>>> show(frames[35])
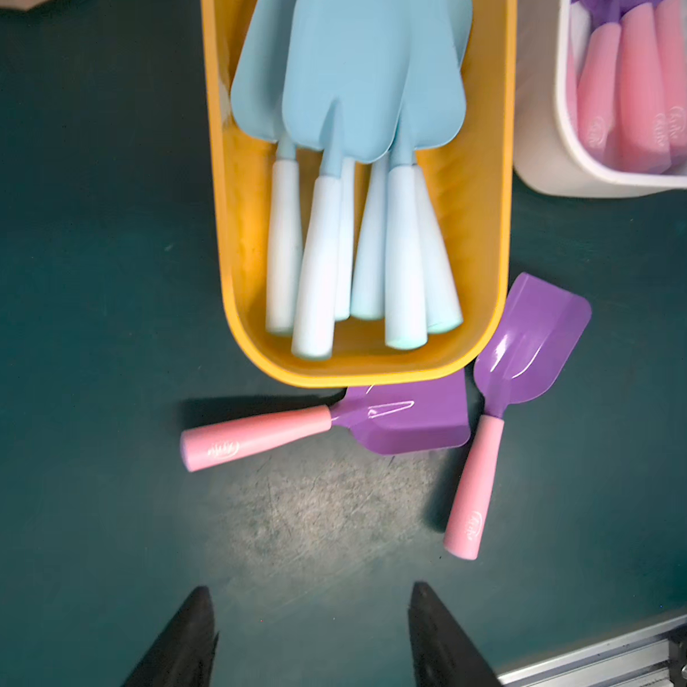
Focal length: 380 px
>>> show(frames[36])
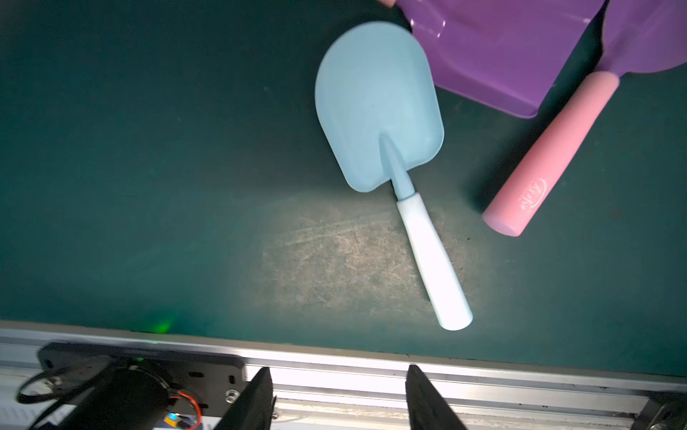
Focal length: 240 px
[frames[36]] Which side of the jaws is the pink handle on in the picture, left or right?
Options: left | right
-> right
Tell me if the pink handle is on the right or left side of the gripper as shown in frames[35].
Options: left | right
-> left
